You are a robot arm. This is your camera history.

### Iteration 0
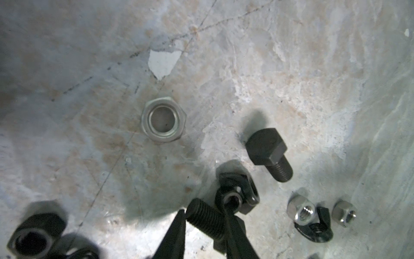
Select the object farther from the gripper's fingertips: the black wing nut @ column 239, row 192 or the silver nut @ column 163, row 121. silver nut
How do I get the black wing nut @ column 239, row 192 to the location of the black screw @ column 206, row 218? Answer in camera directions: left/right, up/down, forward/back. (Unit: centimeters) left by 2.4 / down by 1.0 / back by 1.3

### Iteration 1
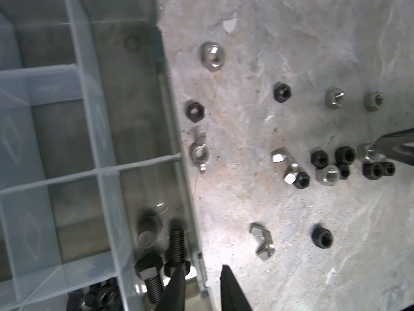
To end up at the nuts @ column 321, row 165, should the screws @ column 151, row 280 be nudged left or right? right
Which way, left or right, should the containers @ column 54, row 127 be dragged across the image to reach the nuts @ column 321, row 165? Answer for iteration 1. right
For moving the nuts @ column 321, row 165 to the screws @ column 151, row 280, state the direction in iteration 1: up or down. down
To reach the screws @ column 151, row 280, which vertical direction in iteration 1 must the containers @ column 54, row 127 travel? down
